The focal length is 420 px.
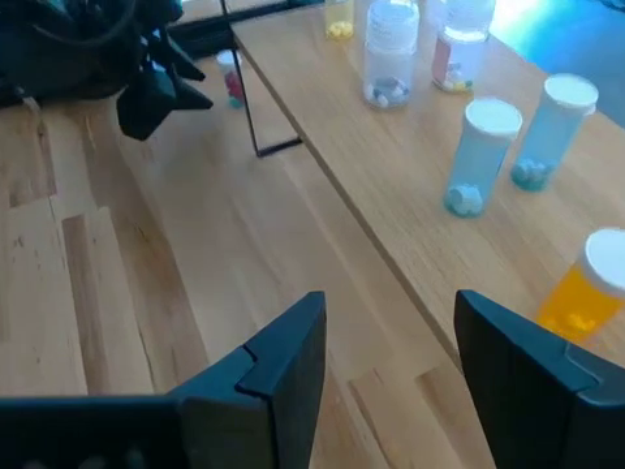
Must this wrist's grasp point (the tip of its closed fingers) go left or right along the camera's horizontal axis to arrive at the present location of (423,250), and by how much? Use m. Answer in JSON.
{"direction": "right", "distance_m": 0.037}

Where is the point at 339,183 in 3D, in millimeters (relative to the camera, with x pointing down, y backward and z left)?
(-31, -252, -17)

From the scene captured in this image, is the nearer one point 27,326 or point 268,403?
point 268,403

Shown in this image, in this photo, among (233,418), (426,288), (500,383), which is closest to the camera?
(233,418)

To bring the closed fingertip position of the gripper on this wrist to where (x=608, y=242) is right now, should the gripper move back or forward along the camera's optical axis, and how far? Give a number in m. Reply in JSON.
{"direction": "forward", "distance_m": 0.033}

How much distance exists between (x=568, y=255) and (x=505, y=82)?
0.159m

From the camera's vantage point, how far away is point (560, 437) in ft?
0.191

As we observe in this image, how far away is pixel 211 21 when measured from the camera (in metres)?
0.636

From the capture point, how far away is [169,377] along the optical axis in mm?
337

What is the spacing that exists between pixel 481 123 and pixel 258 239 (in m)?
0.267

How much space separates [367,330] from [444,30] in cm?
23.2

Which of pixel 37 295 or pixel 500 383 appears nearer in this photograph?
pixel 500 383

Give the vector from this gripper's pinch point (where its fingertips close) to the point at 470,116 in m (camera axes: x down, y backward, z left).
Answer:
(-0.073, -0.080, -0.051)

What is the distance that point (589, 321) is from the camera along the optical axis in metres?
0.155

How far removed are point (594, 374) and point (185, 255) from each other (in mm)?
381

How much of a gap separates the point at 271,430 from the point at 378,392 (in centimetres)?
28.0

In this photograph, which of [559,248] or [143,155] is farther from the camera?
[143,155]

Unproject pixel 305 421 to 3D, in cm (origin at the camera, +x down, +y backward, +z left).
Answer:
(3.5, -8.0, 0.1)

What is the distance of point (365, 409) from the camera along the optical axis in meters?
0.311

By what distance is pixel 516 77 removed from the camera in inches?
12.16

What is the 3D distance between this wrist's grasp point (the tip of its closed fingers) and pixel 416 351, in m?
0.248

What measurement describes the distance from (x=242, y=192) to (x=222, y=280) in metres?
0.107

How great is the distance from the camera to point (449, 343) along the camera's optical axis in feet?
0.618

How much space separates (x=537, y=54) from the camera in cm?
204.9

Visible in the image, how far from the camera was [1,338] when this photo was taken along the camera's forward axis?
36.7 cm

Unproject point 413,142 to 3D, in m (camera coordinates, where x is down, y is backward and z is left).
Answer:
(-0.060, -0.271, -0.066)

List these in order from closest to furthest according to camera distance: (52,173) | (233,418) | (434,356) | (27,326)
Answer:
(233,418)
(434,356)
(27,326)
(52,173)
